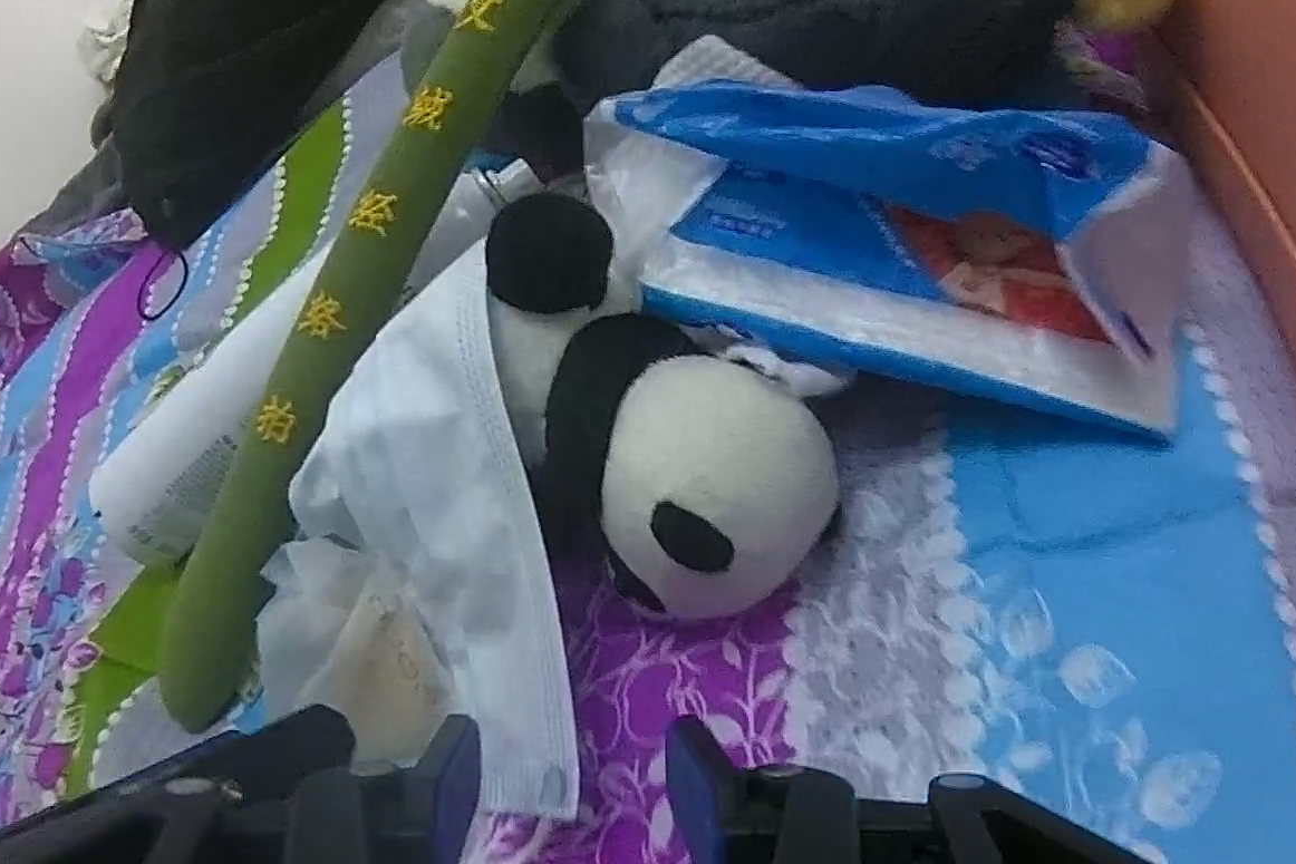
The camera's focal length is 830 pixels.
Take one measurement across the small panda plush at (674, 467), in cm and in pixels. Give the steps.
True size ≈ 9.6 cm
Opposite edges: (488, 298), (791, 574)
Size in pixels = √((791 − 488)² + (574 − 298)²) = 410 px
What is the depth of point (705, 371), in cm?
17.5
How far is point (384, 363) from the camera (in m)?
0.212
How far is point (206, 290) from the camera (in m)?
0.453
